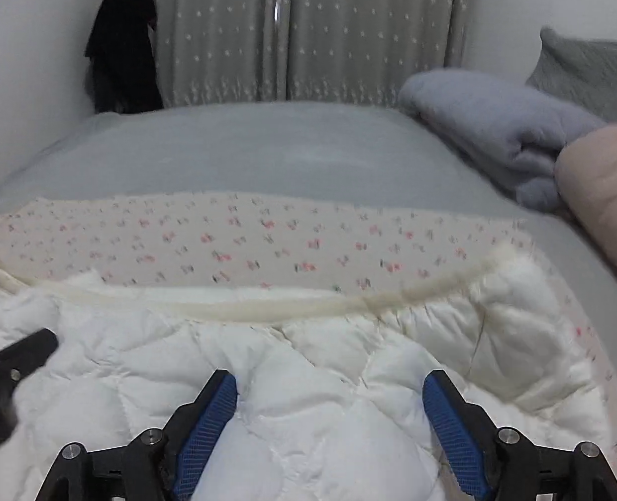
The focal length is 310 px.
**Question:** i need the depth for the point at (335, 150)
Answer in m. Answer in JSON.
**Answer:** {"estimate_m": 0.460}

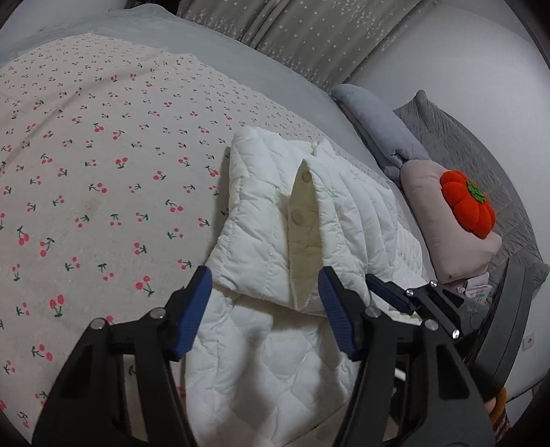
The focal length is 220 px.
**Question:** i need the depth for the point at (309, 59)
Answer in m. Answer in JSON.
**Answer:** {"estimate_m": 1.753}

